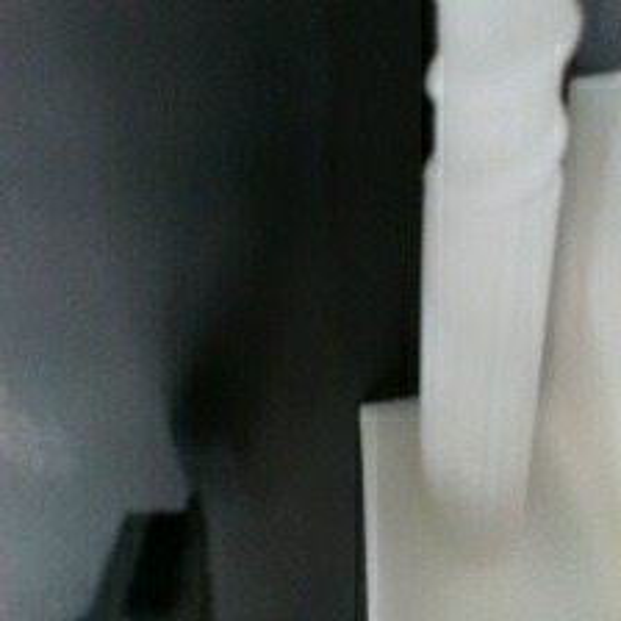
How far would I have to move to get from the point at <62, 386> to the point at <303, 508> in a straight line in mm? 54 millimetres
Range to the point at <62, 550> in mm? 106 millimetres
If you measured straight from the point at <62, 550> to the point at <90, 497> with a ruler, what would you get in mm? 13 millimetres
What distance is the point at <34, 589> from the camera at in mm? 110 millimetres
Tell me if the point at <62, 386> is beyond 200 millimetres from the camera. No
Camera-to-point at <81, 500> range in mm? 102 millimetres
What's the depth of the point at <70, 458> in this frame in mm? 98 millimetres
